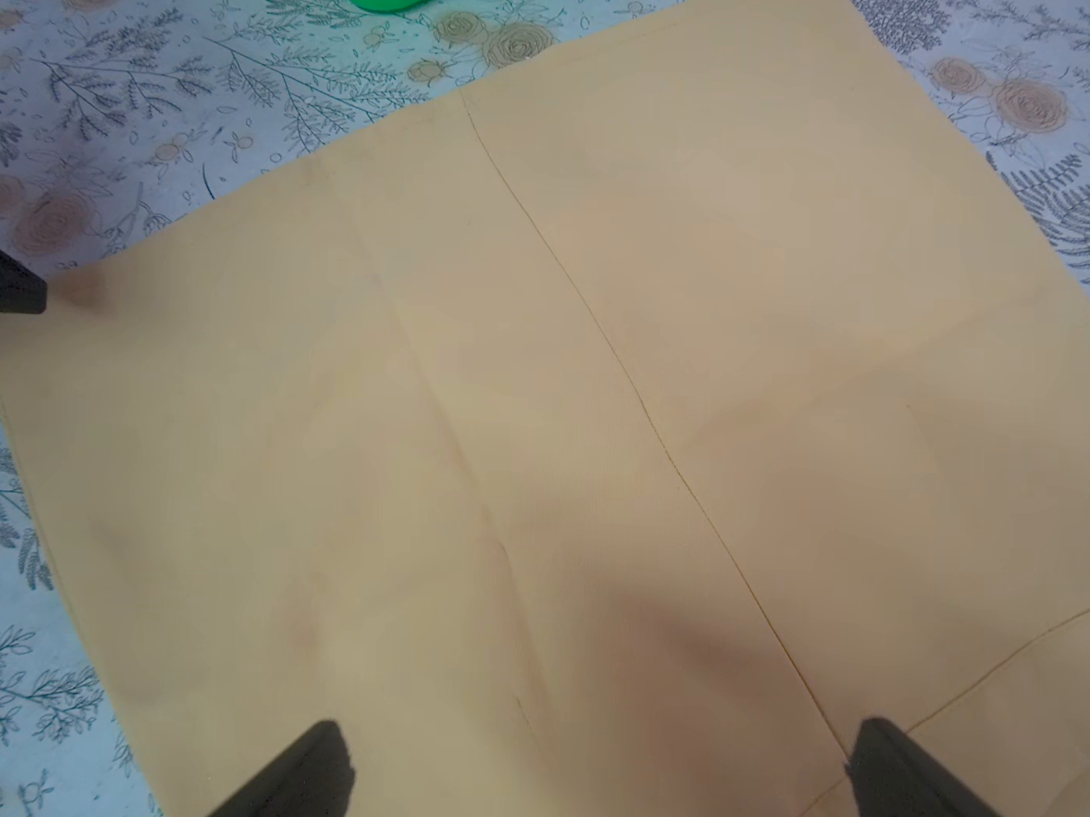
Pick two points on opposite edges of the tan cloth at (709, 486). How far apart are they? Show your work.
True span ~ 43.6 cm
Endpoints: (141, 763), (1087, 303)
Span in pixels = sqrt((1087 - 141)**2 + (763 - 303)**2) = 1052 px
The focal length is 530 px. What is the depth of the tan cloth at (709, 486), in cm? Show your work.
Distance from the camera = focal length * true span / span in pixels = 530 * 43.6 / 1052 = 22.0 cm
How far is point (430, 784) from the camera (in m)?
0.18
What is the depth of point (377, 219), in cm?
27.2
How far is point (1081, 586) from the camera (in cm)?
20.5
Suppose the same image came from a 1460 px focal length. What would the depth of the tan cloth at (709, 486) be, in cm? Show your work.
Distance from the camera = focal length * true span / span in pixels = 1460 * 43.6 / 1052 = 60.5 cm
